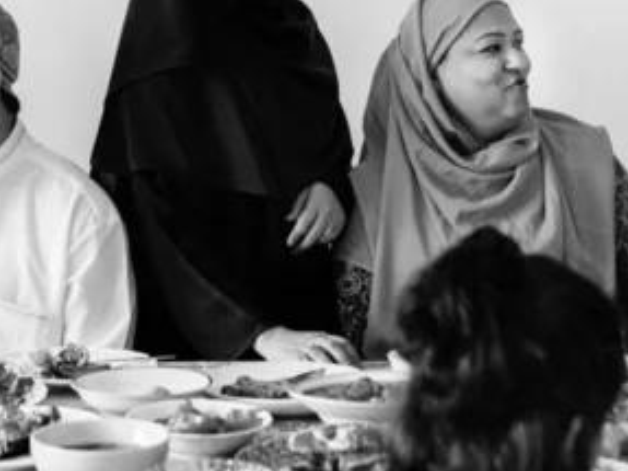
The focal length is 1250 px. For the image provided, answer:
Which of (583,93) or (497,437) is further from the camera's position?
(583,93)

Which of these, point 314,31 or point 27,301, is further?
point 314,31

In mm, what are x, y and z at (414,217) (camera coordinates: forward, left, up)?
(2825, -223, 39)

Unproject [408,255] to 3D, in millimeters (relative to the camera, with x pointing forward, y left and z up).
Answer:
(2779, -205, -43)

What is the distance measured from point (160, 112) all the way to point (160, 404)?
1195 millimetres

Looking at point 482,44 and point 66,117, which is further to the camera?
point 66,117

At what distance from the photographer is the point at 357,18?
386 cm

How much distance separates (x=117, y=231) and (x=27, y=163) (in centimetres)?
24

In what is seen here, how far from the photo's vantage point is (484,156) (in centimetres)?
284

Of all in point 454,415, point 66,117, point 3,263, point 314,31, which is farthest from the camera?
point 66,117

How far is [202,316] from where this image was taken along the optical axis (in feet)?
8.90

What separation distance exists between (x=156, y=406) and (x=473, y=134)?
4.60 ft

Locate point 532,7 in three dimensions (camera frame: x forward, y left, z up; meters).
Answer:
(3.90, -0.66, 0.69)

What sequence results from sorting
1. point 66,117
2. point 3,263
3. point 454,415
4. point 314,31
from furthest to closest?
point 66,117, point 314,31, point 3,263, point 454,415

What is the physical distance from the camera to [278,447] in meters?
1.58

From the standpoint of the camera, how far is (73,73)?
3.65 meters

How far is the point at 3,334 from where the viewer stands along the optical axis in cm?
252

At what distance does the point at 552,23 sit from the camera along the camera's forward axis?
390 cm

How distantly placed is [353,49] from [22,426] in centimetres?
248

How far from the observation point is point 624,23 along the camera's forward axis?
391cm

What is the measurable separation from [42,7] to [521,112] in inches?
59.2

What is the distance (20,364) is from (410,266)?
1000 mm

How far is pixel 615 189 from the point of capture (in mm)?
2919
